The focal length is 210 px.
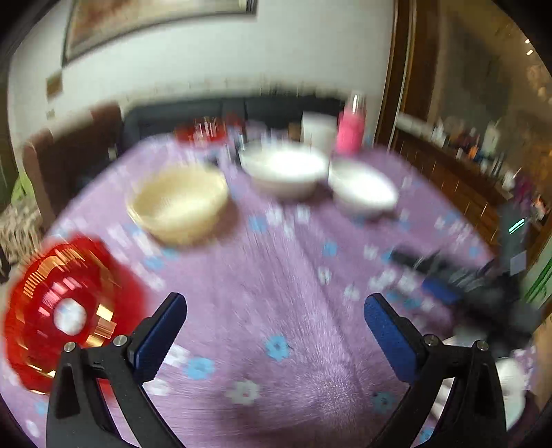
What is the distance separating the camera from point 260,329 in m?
0.181

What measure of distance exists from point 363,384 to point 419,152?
1353 millimetres

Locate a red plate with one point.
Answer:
[66,310]

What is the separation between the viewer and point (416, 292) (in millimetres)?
221

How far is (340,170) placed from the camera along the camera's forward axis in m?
0.373

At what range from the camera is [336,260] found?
0.257 m

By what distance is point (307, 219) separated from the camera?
1.038 ft

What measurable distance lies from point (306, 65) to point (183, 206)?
1.700 meters

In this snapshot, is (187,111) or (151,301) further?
(187,111)

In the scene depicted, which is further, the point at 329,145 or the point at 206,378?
the point at 329,145

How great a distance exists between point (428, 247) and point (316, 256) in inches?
8.23

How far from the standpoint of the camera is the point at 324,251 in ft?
0.876

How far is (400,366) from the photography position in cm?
6.1

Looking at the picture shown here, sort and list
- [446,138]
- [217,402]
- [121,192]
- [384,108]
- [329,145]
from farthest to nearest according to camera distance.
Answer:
[384,108], [446,138], [329,145], [121,192], [217,402]

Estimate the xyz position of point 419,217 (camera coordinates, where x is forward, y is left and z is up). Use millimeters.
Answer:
(356, -288, 29)

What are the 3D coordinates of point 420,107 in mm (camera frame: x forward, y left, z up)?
(1088, -1067, 922)

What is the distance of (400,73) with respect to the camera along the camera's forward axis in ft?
3.602

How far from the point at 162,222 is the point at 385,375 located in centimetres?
28.3
